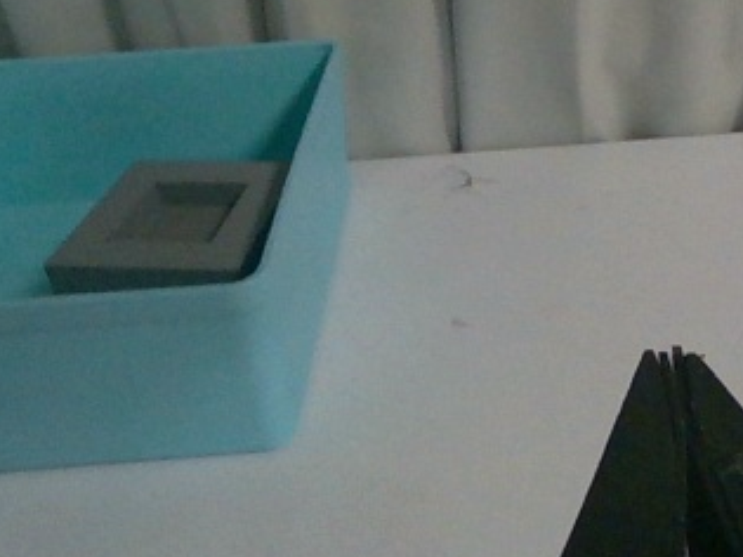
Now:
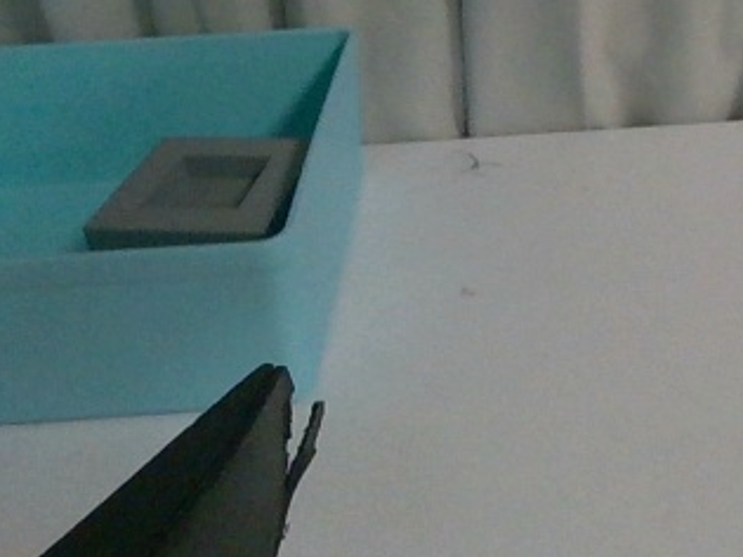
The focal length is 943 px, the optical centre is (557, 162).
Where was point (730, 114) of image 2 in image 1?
[734, 125]
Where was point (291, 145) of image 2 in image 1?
[269, 170]
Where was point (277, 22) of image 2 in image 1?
[257, 30]
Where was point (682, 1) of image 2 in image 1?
[685, 8]
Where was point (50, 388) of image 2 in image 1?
[11, 437]
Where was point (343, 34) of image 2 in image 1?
[326, 47]
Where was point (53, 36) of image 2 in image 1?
[19, 45]
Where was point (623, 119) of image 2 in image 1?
[623, 131]
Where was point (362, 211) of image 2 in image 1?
[348, 233]
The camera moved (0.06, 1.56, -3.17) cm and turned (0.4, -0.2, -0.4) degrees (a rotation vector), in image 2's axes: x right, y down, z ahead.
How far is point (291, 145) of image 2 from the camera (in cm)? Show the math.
Match in image 1: (269, 170)
Lens distortion: small
Without the rotation = (269, 170) rotated by (-0.4, 0.2, 0.4) degrees = (273, 175)
Disparity in y = 175 - 145 = 30 px
Pixels from centre = 175 - 162 = 13 px
Depth = (focal length * move down - pixels from centre * move ahead) / disparity = (943 * 1.56 - 13 * (-3.17)) / 30 = (1471.08 - (-41.21)) / 30 = 1512.29 / 30 = 50.4 cm
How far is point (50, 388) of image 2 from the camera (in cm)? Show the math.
Match in image 1: (11, 437)
Lens distortion: small
Without the rotation = (11, 437) rotated by (-0.4, 0.2, 0.4) degrees = (12, 440)
Disparity in y = 440 - 388 = 52 px
Pixels from centre = 440 - 162 = 278 px
Depth = (focal length * move down - pixels from centre * move ahead) / disparity = (943 * 1.56 - 278 * (-3.17)) / 52 = (1471.08 - (-881.26)) / 52 = 2352.34 / 52 = 45.2 cm
